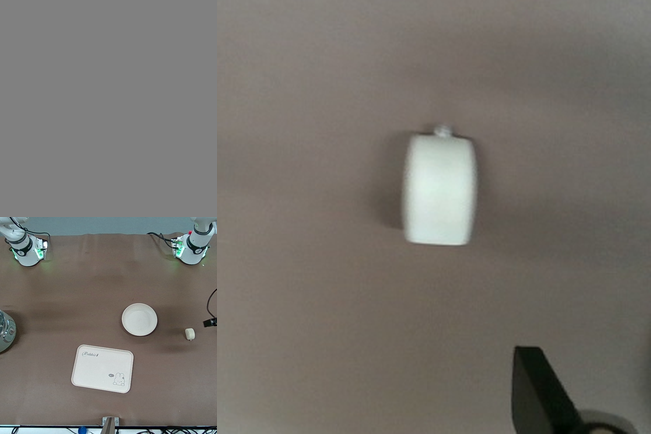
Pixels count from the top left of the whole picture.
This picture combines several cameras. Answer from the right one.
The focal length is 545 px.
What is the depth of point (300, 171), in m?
0.329
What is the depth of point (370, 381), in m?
0.379
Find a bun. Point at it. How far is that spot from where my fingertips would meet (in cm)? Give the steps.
Where the fingertips would meet: pixel (352, 377), depth ≈ 16.4 cm
Bun: pixel (438, 189), depth ≈ 29.1 cm
Ahead = object depth - fingertip depth = 29.1 - 16.4 = 12.7 cm
Right of the fingertips ≈ 3.8 cm
Down from the fingertips ≈ -5.3 cm
Straight-line distance = sqrt(ahead^2 + right^2 + down^2) = sqrt(12.7^2 + 3.8^2 + (-5.3)^2) = 14.3 cm
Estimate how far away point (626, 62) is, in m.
0.301
